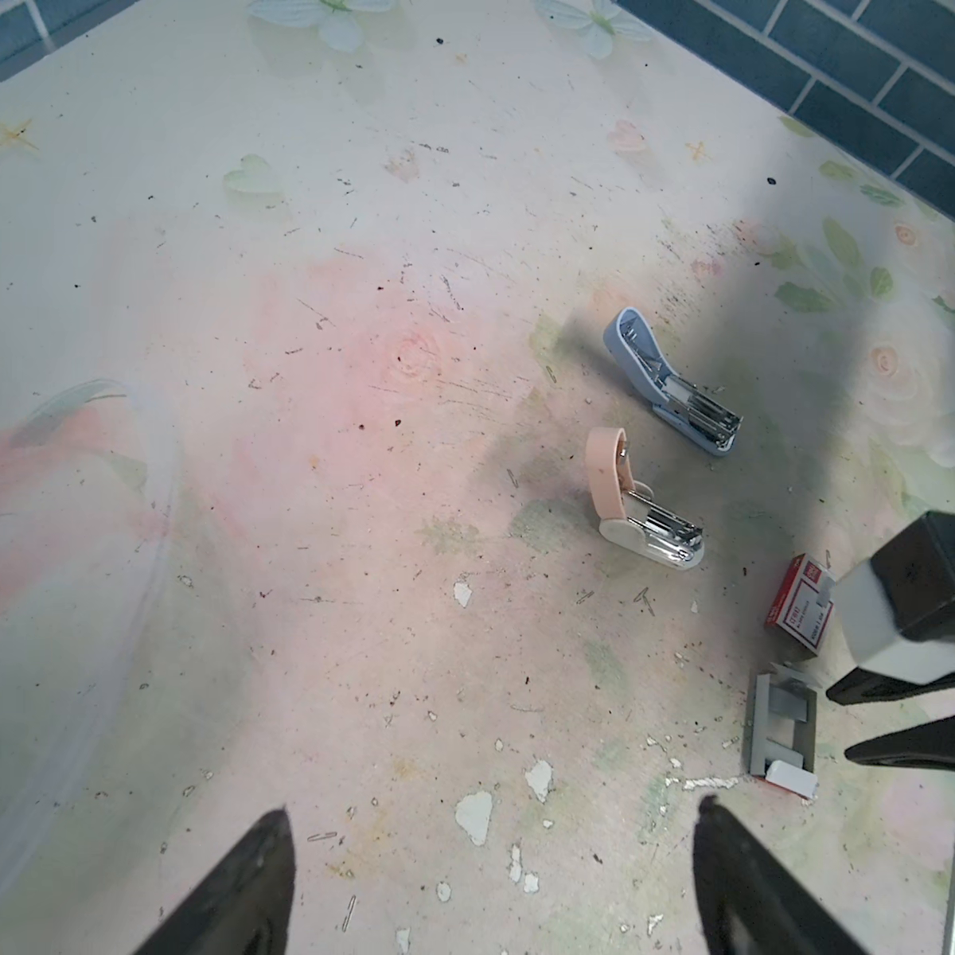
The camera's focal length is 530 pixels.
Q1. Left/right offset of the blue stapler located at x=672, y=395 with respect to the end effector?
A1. 12.1 centimeters to the right

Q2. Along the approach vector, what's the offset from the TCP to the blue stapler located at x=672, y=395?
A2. 27.6 centimeters

